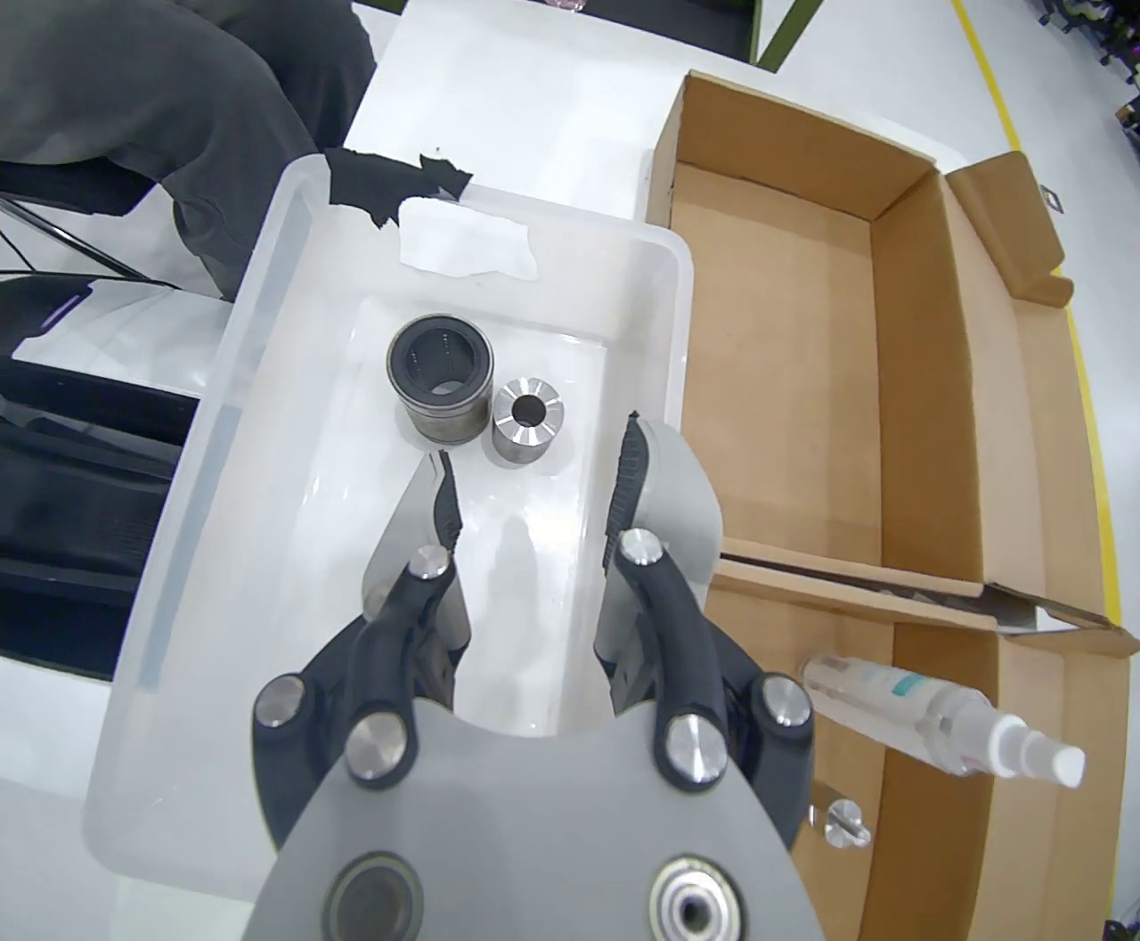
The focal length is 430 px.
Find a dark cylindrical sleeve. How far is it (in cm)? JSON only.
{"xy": [441, 380], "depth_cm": 25.0}
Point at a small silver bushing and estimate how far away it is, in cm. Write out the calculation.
Location: (527, 433)
Edge pixels: (492, 419), (563, 422)
Size in pixels = √((563 - 492)² + (422 - 419)²) = 71 px
Physical size ≈ 3.8 cm
Distance = focal length × physical size / size in pixels = 430 × 3.8 / 71 = 23.0 cm
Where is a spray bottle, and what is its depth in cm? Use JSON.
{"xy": [926, 714], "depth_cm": 18.1}
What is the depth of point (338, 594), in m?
0.243
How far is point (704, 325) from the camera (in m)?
0.313
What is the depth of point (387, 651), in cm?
7.0
